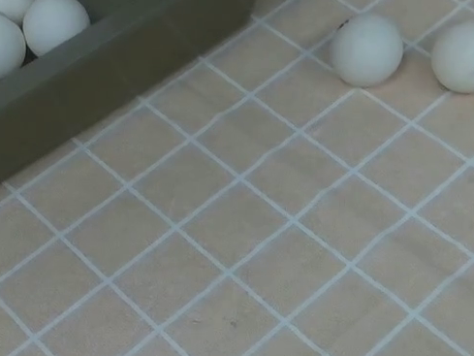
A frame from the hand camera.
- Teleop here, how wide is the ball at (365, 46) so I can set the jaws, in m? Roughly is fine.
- 0.04 m
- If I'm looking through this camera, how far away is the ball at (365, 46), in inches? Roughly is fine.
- 19 in
